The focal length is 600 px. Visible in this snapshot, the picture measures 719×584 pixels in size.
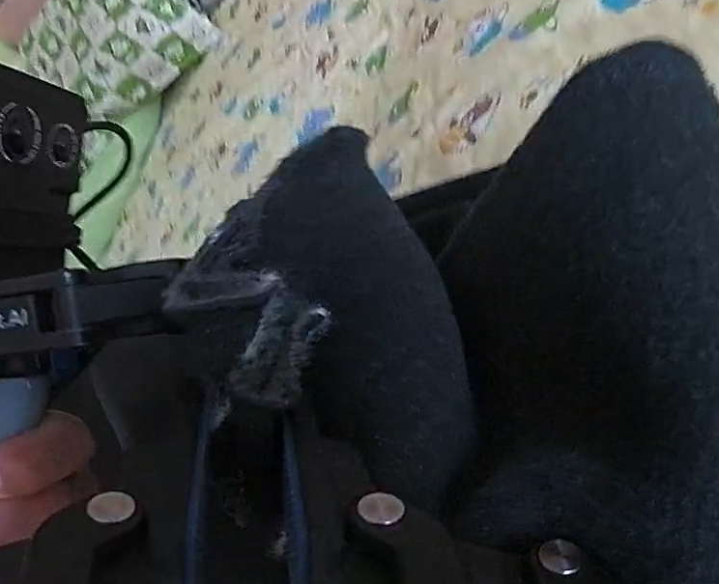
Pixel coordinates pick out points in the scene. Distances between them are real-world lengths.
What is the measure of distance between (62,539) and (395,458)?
5.5 cm

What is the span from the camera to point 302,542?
0.08m

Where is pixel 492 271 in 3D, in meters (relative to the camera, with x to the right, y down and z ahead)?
(0.024, -0.003, 0.105)

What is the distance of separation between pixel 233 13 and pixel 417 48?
39.5cm

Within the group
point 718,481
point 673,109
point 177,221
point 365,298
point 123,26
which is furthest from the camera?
point 123,26

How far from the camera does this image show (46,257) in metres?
0.20

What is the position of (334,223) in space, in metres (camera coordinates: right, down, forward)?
(-0.005, -0.014, 0.118)

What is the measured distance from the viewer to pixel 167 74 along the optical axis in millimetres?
653

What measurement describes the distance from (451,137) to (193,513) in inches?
6.96

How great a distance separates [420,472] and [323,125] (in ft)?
1.02

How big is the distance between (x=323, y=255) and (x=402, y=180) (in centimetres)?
13.3

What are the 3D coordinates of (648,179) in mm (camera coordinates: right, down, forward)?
(46, -16, 84)

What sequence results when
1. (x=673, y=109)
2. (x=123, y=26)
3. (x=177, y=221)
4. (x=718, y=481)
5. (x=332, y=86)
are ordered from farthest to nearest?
(x=123, y=26), (x=177, y=221), (x=332, y=86), (x=673, y=109), (x=718, y=481)

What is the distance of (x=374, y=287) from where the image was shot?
11.3 centimetres

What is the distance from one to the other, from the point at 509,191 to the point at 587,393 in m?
0.04

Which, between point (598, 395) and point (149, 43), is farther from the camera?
point (149, 43)

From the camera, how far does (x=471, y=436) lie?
0.330 feet

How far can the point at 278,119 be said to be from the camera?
0.43 meters

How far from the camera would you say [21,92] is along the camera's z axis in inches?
7.04

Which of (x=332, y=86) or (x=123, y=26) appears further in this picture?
(x=123, y=26)

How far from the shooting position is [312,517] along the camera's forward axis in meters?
0.08

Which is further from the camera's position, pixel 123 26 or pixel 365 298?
pixel 123 26

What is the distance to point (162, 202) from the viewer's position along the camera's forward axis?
1.837 ft
